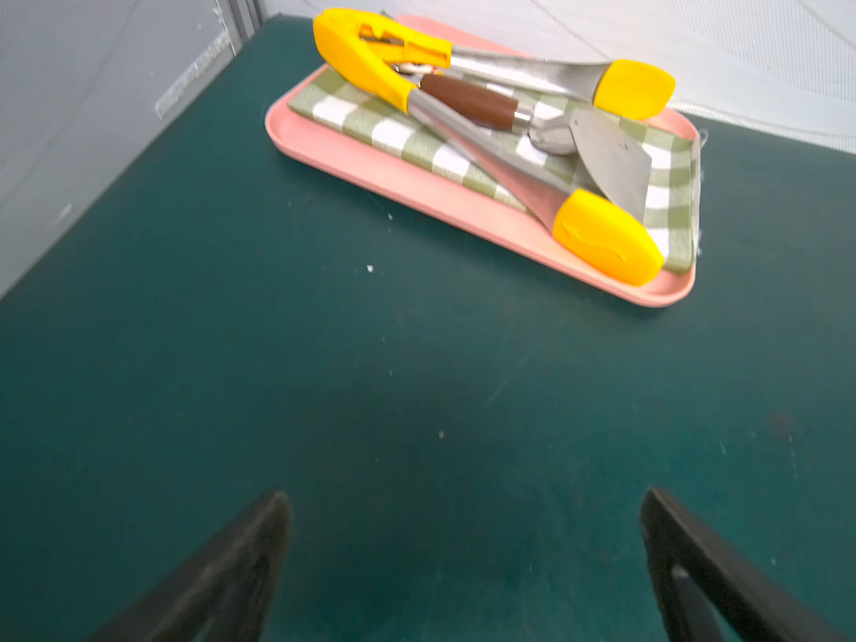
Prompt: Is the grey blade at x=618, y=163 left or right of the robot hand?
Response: Right.

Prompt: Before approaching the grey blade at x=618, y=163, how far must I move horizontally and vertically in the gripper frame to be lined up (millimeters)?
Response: It's 109 millimeters to the right and 61 millimeters up in the gripper's frame.

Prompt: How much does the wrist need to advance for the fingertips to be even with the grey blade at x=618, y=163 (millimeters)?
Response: 212 millimeters from the fingertips.

